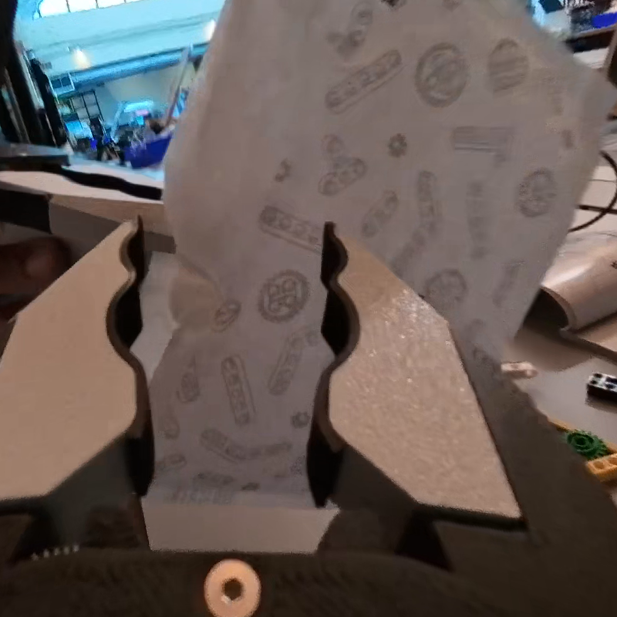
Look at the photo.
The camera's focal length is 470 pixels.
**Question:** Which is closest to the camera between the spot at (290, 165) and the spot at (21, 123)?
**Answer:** spot at (290, 165)

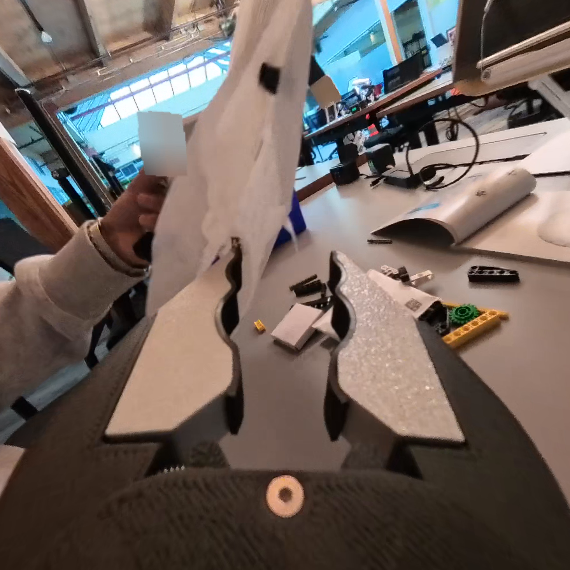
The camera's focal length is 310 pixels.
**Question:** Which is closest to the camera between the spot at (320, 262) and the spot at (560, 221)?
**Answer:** spot at (560, 221)

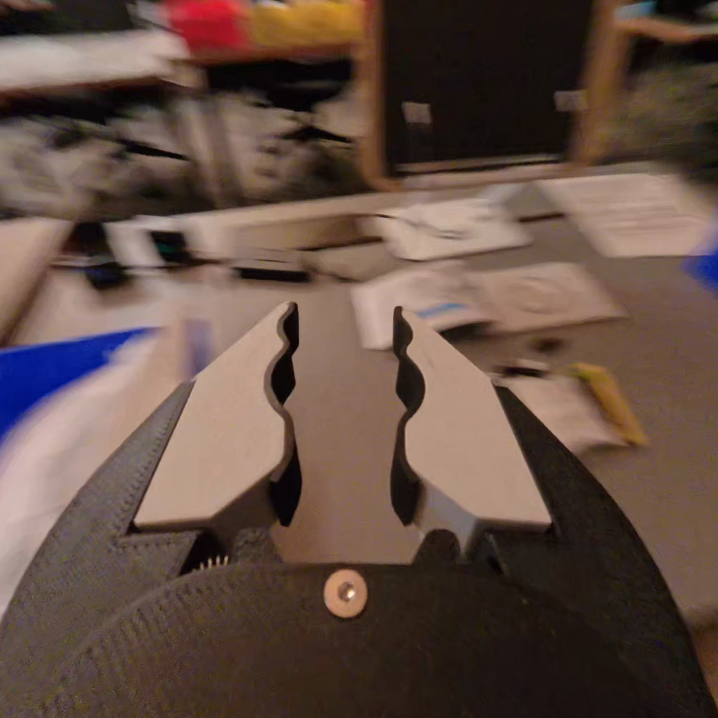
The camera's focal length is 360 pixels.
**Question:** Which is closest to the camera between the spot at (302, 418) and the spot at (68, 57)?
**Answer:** spot at (302, 418)

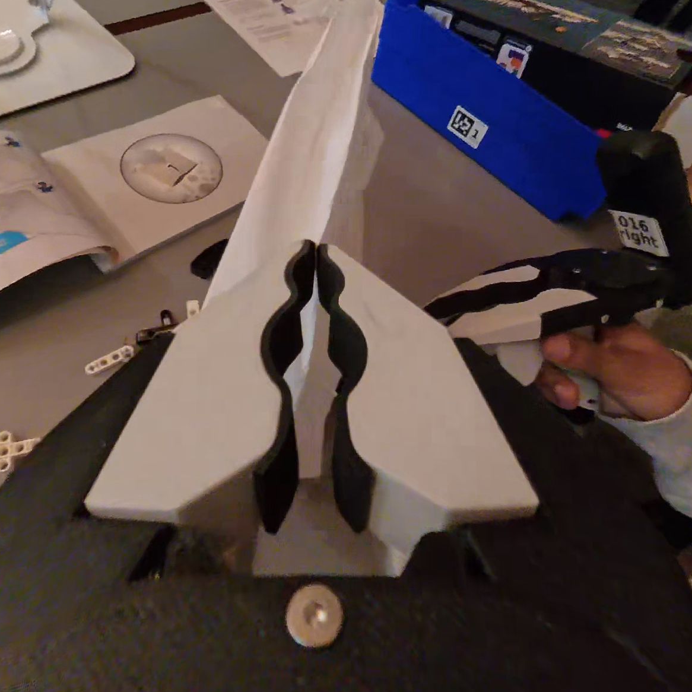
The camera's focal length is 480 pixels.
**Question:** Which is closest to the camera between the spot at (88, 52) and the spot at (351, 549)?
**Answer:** spot at (351, 549)

